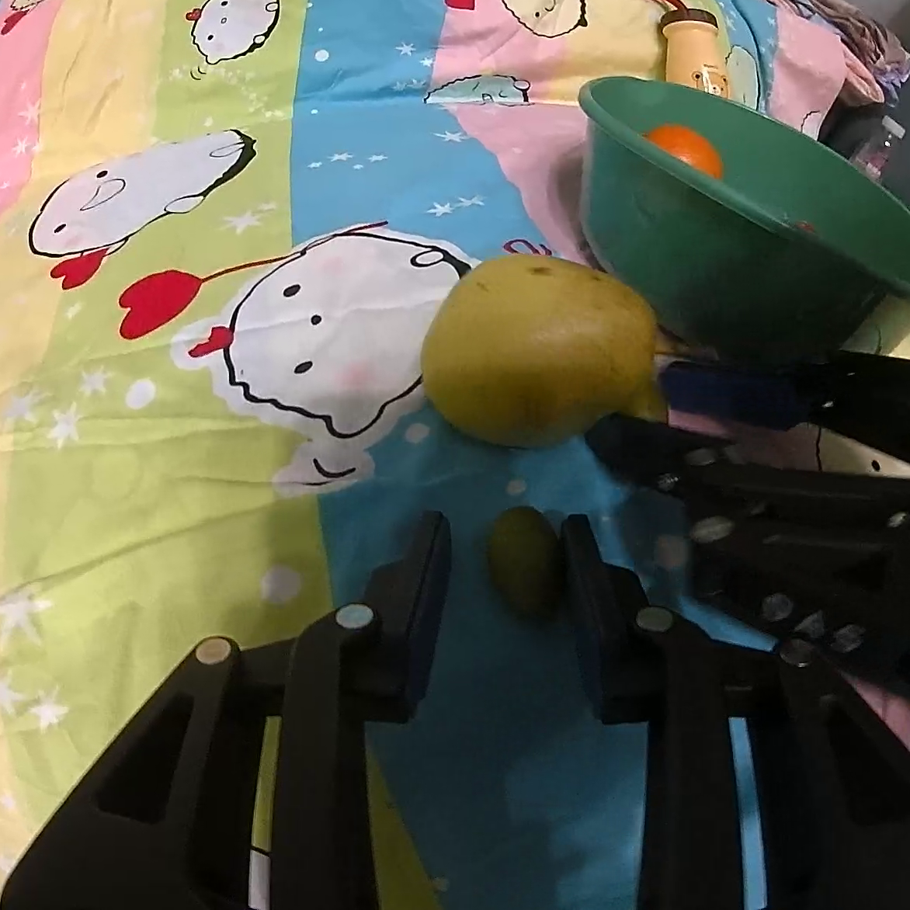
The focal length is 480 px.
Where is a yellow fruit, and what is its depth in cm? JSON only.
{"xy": [537, 347], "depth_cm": 11.3}
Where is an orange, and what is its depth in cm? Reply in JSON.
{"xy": [679, 140], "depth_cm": 21.1}
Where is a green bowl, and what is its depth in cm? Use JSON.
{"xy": [765, 263], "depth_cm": 13.2}
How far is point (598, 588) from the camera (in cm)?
8.7
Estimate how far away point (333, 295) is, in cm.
17.1
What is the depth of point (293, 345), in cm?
15.3
